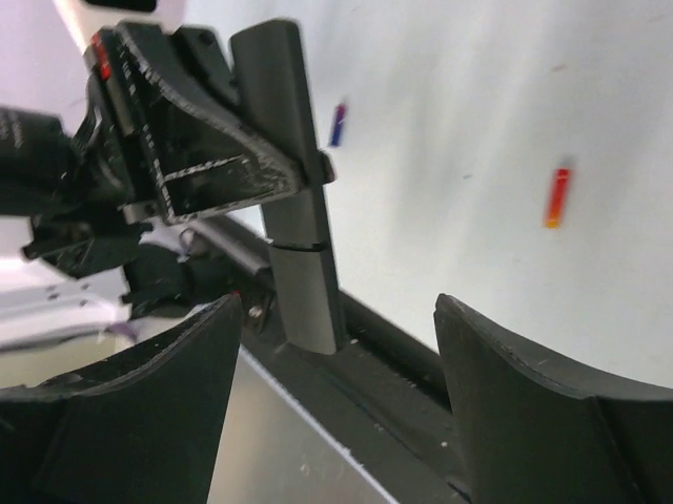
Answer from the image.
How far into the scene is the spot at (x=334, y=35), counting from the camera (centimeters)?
Approximately 43.2 centimeters.
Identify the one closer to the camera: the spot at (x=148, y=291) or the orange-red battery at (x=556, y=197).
The orange-red battery at (x=556, y=197).
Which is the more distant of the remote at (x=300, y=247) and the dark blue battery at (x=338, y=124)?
I'd go with the dark blue battery.
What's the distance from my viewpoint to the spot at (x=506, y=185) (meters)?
Looks like 0.323 meters.
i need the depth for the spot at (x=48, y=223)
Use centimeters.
I'd say 25.9 centimeters.
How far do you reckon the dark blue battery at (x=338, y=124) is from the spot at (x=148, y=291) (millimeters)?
Looks like 275 millimeters.
